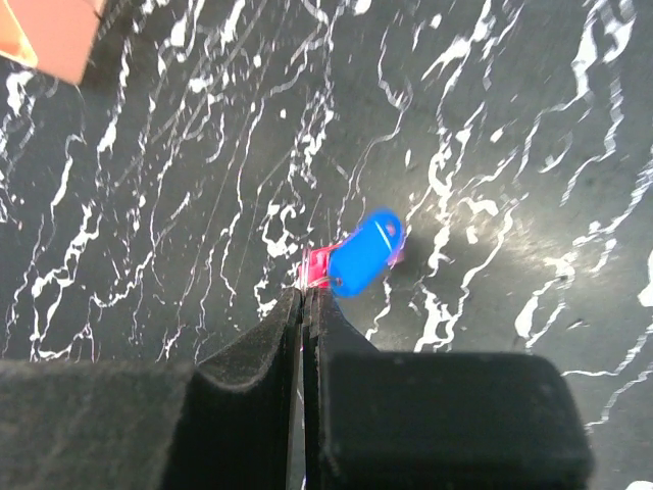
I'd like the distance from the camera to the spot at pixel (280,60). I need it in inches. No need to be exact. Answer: roughly 12 in
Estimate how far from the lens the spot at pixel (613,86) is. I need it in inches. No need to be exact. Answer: roughly 10 in
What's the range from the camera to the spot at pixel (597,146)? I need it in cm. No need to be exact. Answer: roughly 25 cm
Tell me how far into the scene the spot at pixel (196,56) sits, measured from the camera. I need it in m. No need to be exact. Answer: roughly 0.33 m
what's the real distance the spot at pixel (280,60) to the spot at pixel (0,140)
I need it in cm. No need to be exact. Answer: roughly 30 cm
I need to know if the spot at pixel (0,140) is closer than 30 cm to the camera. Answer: no
